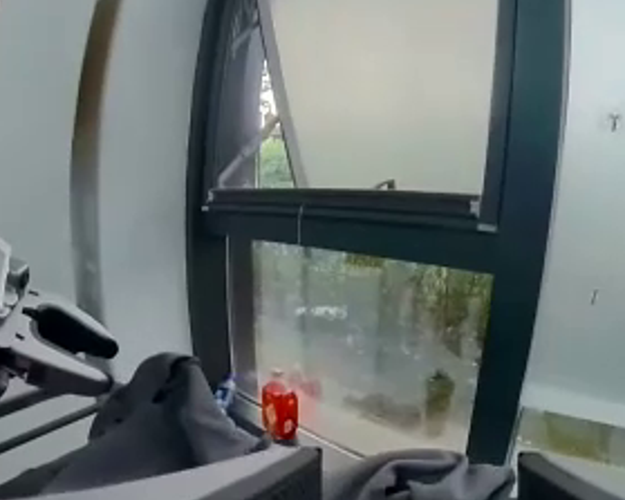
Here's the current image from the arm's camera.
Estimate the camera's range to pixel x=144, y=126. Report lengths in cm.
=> 93.8
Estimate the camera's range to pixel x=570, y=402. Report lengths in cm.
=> 46.0
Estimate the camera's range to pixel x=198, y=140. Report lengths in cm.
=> 102.3
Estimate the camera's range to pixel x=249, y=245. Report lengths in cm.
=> 114.3
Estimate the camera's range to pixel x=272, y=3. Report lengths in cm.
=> 102.2
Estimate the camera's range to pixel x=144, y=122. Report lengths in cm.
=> 93.5
